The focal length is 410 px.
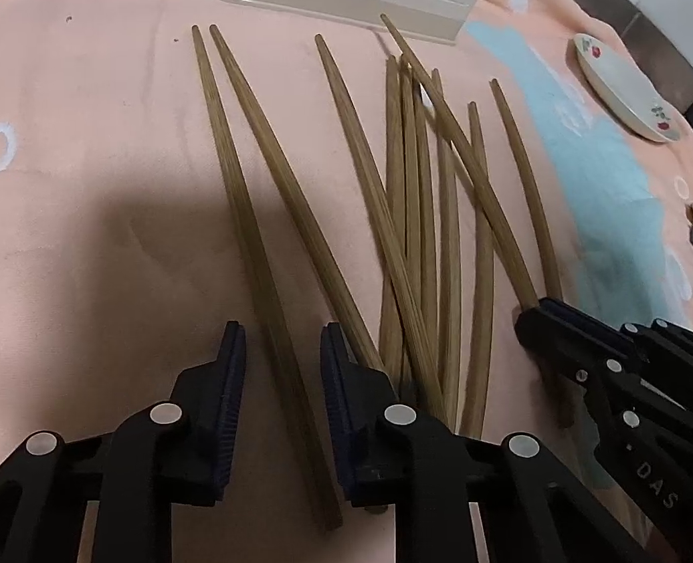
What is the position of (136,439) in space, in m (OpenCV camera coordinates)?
(-0.038, 0.031, 0.066)

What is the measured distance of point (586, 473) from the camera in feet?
0.512

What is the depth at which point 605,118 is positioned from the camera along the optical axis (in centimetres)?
35.6

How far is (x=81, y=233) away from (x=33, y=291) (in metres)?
0.027

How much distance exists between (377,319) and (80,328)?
10.0 cm

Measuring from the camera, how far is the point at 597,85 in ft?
1.176

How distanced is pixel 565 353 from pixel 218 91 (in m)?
0.187

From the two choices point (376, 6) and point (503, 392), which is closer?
point (503, 392)

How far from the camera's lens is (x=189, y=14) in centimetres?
18.7

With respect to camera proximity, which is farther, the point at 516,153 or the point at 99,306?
the point at 516,153

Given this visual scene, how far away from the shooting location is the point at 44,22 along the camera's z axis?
0.145 meters

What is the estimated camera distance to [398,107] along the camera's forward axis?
20.5 cm

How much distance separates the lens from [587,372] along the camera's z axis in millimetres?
133

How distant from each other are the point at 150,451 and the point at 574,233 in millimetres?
246

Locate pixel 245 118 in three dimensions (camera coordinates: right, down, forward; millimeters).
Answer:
(-43, -72, 167)

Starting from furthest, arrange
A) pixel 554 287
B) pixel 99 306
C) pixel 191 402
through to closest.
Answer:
pixel 554 287
pixel 99 306
pixel 191 402

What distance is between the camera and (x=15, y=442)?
0.084 metres
